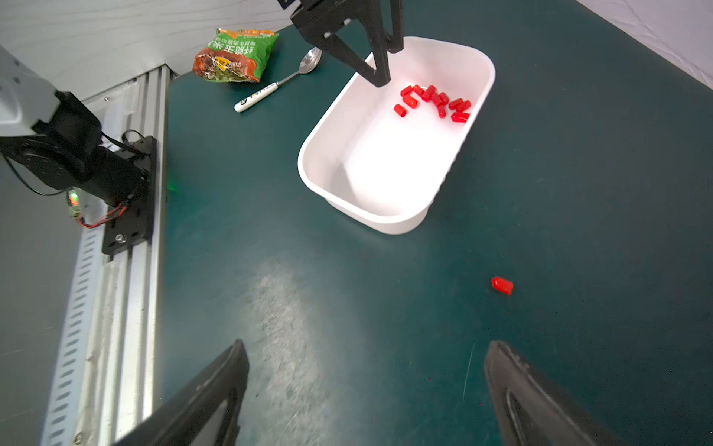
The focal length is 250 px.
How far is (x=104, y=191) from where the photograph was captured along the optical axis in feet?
1.171

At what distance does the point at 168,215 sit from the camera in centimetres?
38.4

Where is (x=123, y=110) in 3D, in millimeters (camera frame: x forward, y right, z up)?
(517, -495, 208)

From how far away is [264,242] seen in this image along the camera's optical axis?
1.095 feet

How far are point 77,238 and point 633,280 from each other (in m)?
0.731

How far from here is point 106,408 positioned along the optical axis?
27.8 cm

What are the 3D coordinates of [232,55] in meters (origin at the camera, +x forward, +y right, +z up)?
(0.459, -0.238, 0.279)

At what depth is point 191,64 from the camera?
1.882ft

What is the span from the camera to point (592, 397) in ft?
0.705

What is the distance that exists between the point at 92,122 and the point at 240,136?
0.581ft

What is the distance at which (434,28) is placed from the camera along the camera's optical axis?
46.9 cm

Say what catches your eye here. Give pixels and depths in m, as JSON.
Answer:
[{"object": "green snack packet", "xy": [235, 56], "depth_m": 0.460}]

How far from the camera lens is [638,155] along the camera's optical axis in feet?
0.982

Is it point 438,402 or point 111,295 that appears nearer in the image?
point 438,402

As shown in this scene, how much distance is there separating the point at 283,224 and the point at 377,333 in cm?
17.9

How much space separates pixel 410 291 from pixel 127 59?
2.342ft

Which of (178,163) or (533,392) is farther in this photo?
(178,163)
